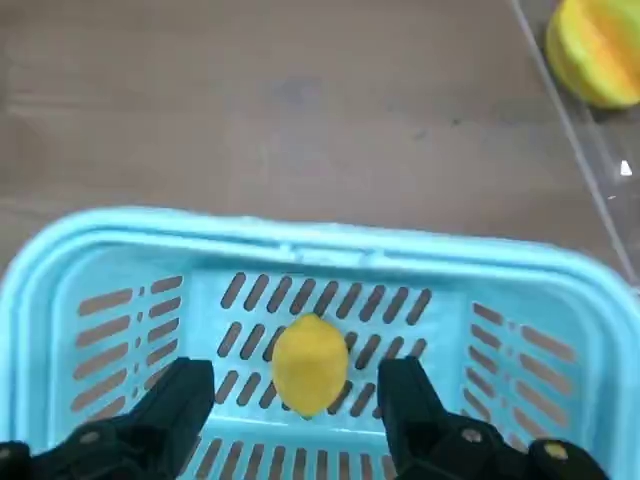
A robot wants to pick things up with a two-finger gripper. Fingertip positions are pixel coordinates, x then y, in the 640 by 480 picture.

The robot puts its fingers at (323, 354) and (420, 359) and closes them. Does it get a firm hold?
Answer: No

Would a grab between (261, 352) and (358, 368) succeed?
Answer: Yes

